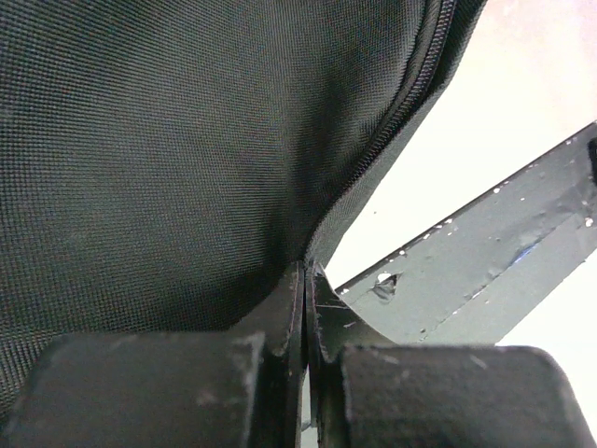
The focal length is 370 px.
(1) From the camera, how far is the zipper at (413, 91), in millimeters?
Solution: 187 mm
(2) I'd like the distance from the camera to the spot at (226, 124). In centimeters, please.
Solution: 16.3 cm
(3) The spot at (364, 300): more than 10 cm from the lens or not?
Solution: Yes
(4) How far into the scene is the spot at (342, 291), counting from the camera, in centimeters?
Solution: 21.4 cm
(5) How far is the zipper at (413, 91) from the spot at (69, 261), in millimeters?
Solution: 176 mm
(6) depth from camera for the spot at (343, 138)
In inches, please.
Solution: 7.2 in
